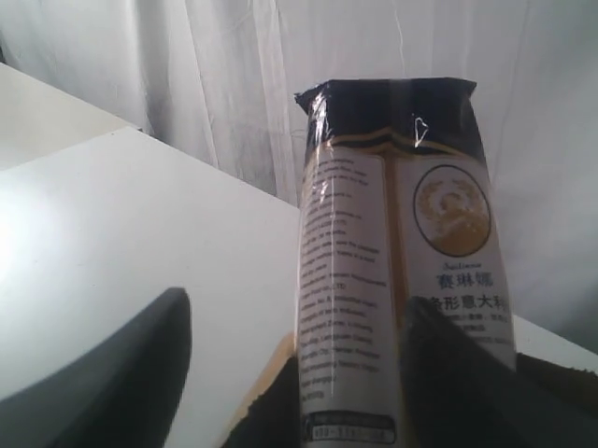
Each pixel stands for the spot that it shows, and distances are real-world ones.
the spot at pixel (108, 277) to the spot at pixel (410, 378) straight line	591 mm.
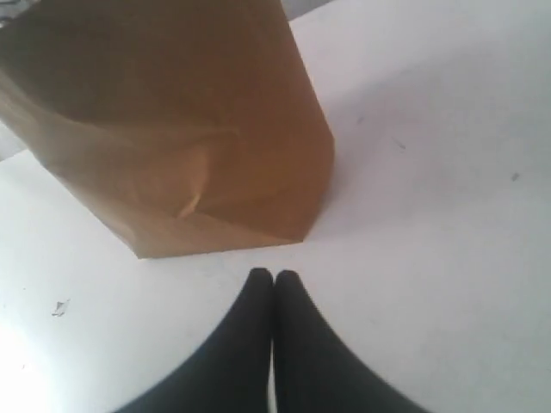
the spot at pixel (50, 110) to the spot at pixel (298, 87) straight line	190 mm.
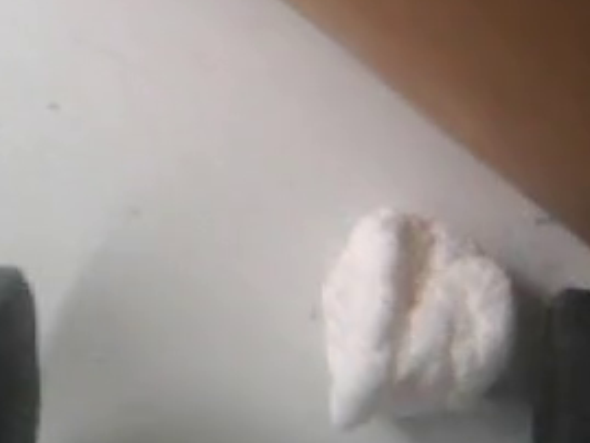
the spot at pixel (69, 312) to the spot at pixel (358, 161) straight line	39 mm.
